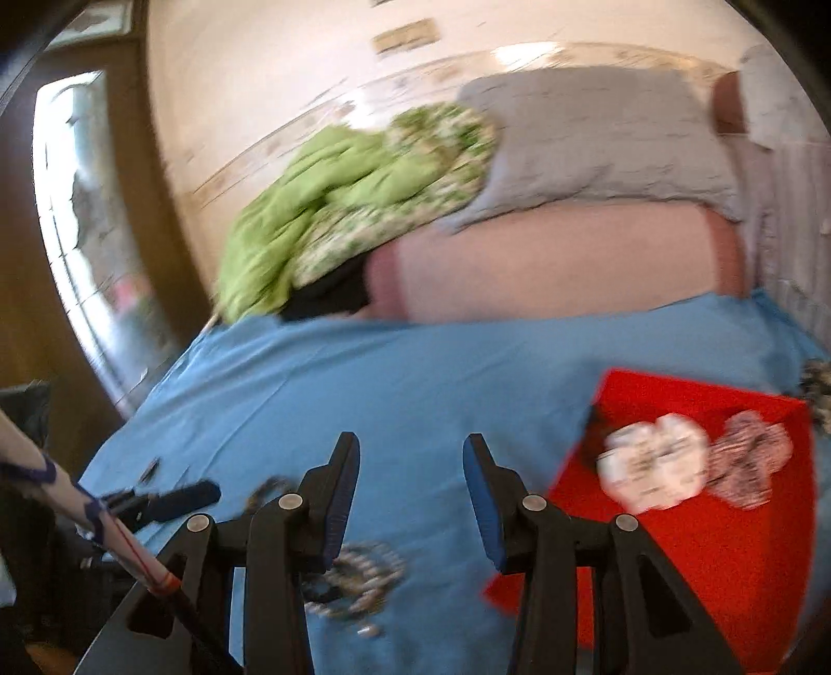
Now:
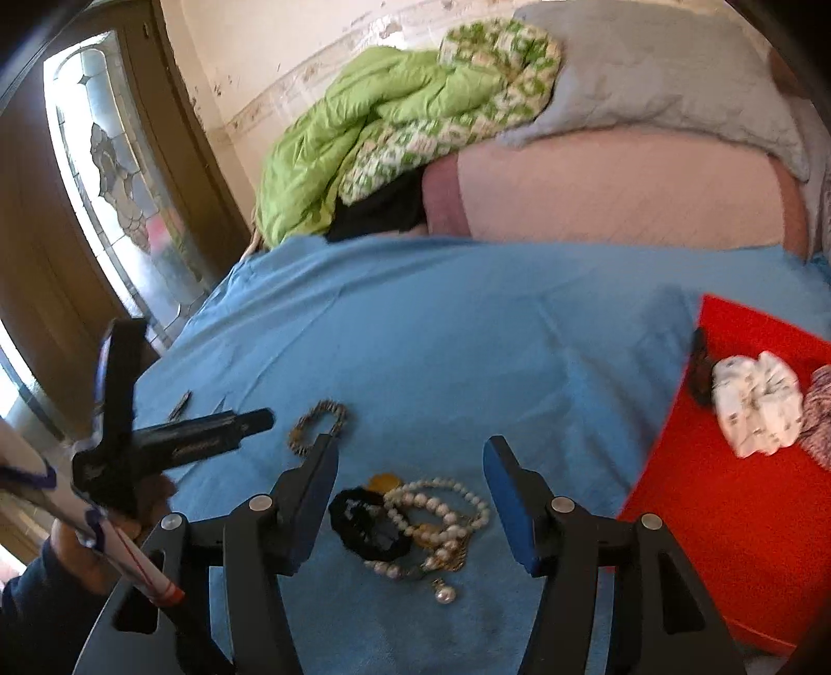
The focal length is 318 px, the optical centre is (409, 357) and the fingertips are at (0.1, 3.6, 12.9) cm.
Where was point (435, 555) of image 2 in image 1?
[360, 600]
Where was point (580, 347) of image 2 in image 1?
[494, 424]
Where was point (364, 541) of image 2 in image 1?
[307, 588]
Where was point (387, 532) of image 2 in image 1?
[323, 582]
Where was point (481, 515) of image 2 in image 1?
[399, 568]
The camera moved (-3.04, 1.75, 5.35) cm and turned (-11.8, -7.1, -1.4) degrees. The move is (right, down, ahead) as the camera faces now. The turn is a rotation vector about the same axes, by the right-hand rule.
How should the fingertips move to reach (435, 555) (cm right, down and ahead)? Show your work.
Match in image 1: (360, 600)
Lens distortion: too large to triangulate
Depth ≈ 16.4 cm
Right of the camera ≈ 1.6 cm
Down from the camera ≈ 11.9 cm
Offset = (right, down, depth) − fingertips = (1.6, 11.9, 16.4) − (0.1, 3.6, 12.9) = (1.5, 8.3, 3.5) cm
Between the fingers? no
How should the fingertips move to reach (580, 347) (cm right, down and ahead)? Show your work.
Match in image 1: (494, 424)
Lens distortion: too large to triangulate
Depth ≈ 26.0 cm
Right of the camera ≈ 15.6 cm
Down from the camera ≈ -0.9 cm
Offset = (right, down, depth) − fingertips = (15.6, -0.9, 26.0) − (0.1, 3.6, 12.9) = (15.5, -4.5, 13.1) cm
Between the fingers? no
